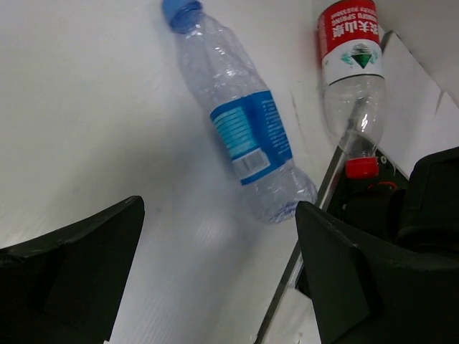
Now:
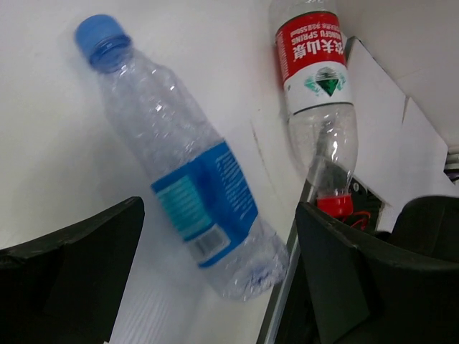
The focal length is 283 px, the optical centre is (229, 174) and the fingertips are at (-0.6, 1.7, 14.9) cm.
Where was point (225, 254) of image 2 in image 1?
[265, 174]
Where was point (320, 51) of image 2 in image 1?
[357, 30]
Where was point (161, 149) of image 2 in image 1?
[222, 85]
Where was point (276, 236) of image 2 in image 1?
[307, 177]
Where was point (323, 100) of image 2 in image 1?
[357, 71]
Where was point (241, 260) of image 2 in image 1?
[277, 185]
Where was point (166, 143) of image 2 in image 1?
[225, 82]
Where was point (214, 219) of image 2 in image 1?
[258, 144]
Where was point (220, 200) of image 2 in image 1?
[264, 134]
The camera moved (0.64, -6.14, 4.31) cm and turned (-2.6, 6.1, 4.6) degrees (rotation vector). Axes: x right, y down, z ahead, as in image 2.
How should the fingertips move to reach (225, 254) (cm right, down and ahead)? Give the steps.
In image 1: (265, 174)
Lens distortion: small
Corrected for the turn = (265, 174) rotated by (2.6, -6.1, -4.6) degrees = (234, 160)
Parallax in y = 160 - 254 = -94 px
Pixels from centre = 160 - 174 = -14 px
Depth = (focal length × move down - pixels from centre × move ahead) / parallax = (283 × (-6.14) - (-14) × 4.31) / (-94) = (-1737.62 - (-60.34)) / (-94) = -1677.28 / (-94) = 17.8 cm
Right of the camera = (x - centre x) × depth / focal length = (225 - 229) × 17.8 / 283 = -0.3 cm
Down from the camera = (y - centre y) × depth / focal length = (254 - 174) × 17.8 / 283 = 5.0 cm
From the fingertips = (right, down, depth) - fingertips = (-0.3, 5.0, 17.8) - (-0.6, 1.7, 14.9) = (0.3, 3.3, 2.9) cm
If I closed now, would that point be between the fingertips? no
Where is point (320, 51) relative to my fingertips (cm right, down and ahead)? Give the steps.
In image 1: (357, 30)
Lens distortion: small
Corrected for the turn = (357, 30) rotated by (2.6, -6.1, -4.6) degrees = (313, 11)
Parallax in y = 11 - 51 = -40 px
Pixels from centre = 11 - 174 = -163 px
Depth = (focal length × move down - pixels from centre × move ahead) / parallax = (283 × (-6.14) - (-163) × 4.31) / (-40) = (-1737.62 - (-702.53)) / (-40) = -1035.09 / (-40) = 25.9 cm
Right of the camera ≈ 8.5 cm
Down from the camera ≈ -11.4 cm
From the fingertips = (right, down, depth) - fingertips = (8.5, -11.4, 25.9) - (-0.6, 1.7, 14.9) = (9.1, -13.1, 11.0) cm
If I closed now, would that point be between the fingertips? no
